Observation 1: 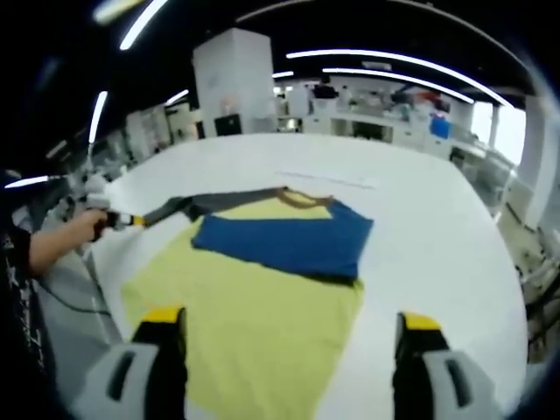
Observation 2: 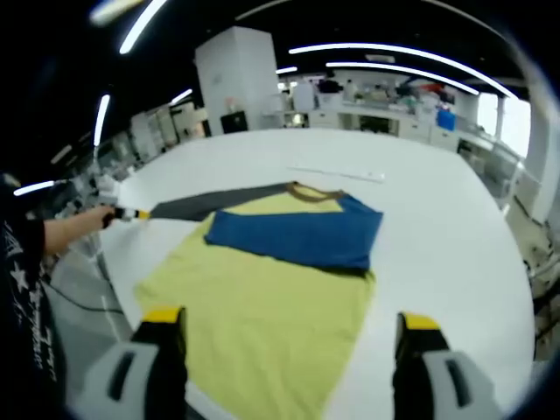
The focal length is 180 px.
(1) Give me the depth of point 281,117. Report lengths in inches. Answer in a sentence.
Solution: Point 281,117 sits about 110.3 inches away.
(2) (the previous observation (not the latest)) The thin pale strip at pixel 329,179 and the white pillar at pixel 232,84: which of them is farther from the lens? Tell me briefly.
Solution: the white pillar
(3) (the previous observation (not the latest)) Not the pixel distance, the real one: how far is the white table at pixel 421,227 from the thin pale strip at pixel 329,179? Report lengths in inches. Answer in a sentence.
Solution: I'd say 10.8 inches.
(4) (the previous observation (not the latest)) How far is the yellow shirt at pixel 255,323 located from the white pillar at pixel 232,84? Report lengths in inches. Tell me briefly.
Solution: Approximately 122.7 inches.
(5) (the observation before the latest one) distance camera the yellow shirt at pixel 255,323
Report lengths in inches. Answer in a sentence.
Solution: That's 7.9 inches.
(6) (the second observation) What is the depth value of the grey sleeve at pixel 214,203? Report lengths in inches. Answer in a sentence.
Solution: I'd estimate 17.4 inches.
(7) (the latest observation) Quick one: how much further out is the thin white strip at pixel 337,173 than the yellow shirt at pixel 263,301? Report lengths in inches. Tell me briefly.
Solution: Around 10.1 inches deeper.
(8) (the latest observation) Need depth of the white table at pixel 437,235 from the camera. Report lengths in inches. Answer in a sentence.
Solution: It's 10.2 inches away.
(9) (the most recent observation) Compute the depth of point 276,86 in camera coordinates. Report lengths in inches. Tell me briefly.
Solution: Depth: 104.9 inches.
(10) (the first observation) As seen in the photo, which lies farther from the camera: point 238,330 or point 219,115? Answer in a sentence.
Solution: That's point 219,115.
